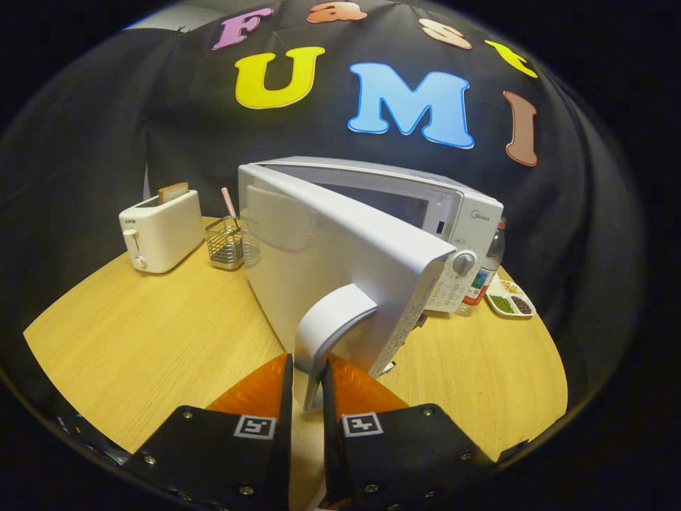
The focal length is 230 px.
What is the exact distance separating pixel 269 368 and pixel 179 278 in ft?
1.36

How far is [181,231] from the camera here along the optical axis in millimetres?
446

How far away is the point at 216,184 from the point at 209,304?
55.1 cm

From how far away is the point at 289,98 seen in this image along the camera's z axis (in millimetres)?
528

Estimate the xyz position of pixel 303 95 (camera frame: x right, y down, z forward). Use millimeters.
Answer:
(-82, -541, 521)

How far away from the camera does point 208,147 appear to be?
62.2cm

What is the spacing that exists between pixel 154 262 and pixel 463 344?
2.040ft

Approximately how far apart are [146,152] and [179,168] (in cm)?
23.3

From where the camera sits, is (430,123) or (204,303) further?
(430,123)

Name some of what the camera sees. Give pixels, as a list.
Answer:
- clear bottle [488, 266]
- pink-striped straw [228, 203]

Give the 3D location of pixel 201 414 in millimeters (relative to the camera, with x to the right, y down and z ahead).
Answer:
(-51, 71, 57)

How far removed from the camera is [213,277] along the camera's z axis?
418 millimetres

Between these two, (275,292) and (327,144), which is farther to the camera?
(327,144)

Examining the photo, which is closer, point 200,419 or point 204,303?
point 200,419

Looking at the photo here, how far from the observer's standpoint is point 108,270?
0.38 metres

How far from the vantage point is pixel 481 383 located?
0.25 metres

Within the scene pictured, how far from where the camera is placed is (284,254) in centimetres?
20.8

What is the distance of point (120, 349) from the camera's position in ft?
0.71
